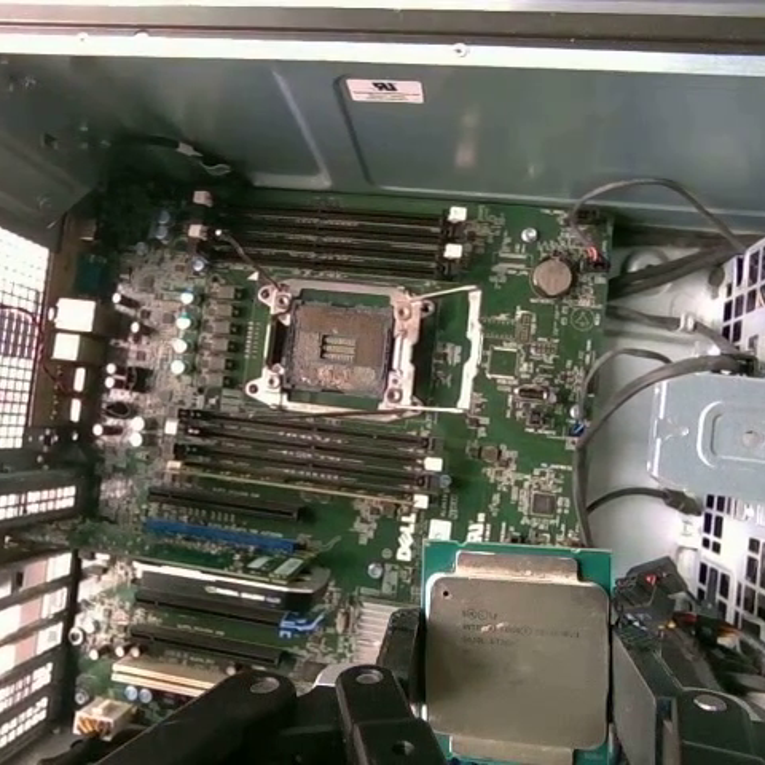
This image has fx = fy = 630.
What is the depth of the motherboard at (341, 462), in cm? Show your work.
Physical size: about 28.3 cm
Edges: (94, 441), (569, 482)
Apparent size = sqrt((569 - 94)^2 + (482 - 441)^2) = 477 px
Distance from the camera = focal length * physical size / apparent size = 630 * 28.3 / 477 = 37.4 cm
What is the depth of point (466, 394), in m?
0.305
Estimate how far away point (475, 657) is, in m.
0.143
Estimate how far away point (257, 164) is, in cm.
36.0
